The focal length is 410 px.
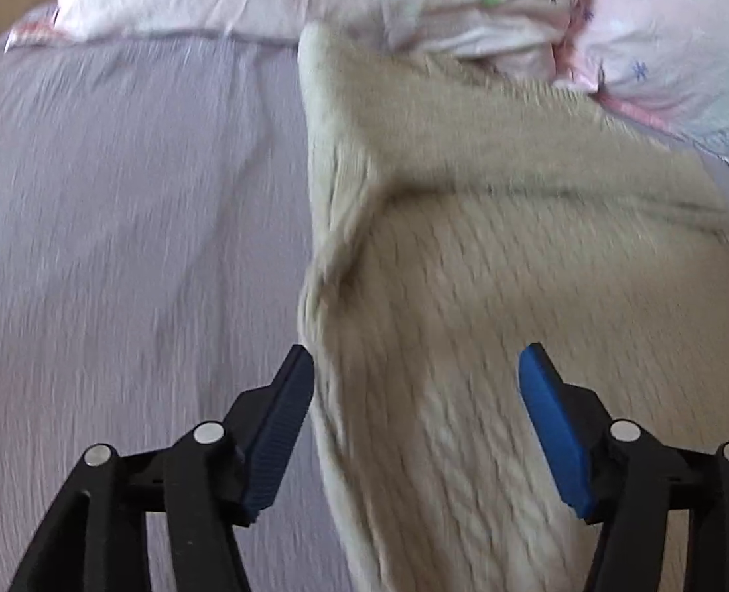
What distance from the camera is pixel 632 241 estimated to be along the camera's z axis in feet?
0.816

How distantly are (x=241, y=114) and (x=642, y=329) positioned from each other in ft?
0.921

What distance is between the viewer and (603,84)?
0.372 meters

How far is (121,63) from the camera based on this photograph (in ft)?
0.761

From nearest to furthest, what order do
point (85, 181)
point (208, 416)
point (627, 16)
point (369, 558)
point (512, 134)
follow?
point (369, 558) → point (208, 416) → point (85, 181) → point (512, 134) → point (627, 16)

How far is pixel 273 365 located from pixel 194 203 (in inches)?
3.62

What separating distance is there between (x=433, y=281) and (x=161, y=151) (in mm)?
165

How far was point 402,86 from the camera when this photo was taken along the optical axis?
277 millimetres

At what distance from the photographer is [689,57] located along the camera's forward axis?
314 mm

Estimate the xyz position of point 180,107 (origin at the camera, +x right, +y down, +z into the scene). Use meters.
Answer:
(-0.122, -0.115, 0.222)

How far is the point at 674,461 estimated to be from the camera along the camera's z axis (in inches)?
2.39

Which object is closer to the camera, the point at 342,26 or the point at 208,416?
the point at 208,416

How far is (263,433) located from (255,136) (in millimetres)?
190

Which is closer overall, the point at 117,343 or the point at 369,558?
the point at 369,558

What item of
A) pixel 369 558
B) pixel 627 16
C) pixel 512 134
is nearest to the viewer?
pixel 369 558

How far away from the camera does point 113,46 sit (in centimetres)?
23.9

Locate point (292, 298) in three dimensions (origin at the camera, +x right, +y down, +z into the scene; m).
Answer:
(-0.031, 0.001, 0.171)

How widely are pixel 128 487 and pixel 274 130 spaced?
21.2 cm

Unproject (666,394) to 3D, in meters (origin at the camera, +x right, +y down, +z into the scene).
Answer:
(0.168, 0.062, 0.180)

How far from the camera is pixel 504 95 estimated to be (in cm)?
30.2

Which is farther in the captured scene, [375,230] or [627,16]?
[627,16]

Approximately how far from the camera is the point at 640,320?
20.7 cm

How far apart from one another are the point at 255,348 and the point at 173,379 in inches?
1.38
